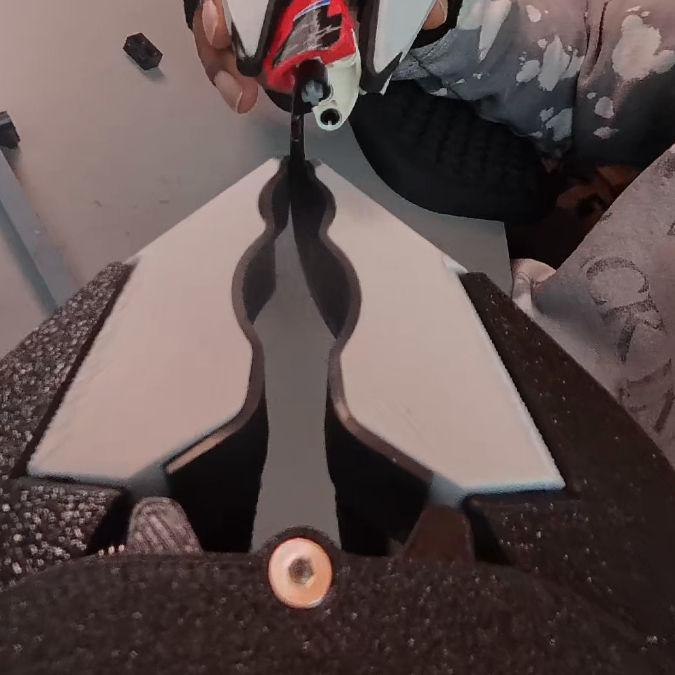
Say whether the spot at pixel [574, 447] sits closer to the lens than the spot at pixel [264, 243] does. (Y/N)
Y
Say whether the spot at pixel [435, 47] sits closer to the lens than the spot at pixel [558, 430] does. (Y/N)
N
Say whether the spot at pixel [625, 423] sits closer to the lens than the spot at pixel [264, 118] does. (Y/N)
Y
